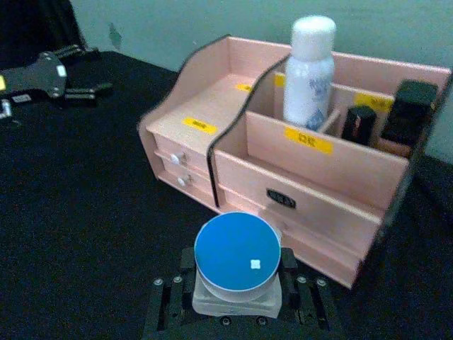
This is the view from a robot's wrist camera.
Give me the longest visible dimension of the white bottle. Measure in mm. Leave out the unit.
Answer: 98
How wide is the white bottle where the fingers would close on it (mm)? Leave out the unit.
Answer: 43
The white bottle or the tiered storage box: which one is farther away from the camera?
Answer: tiered storage box
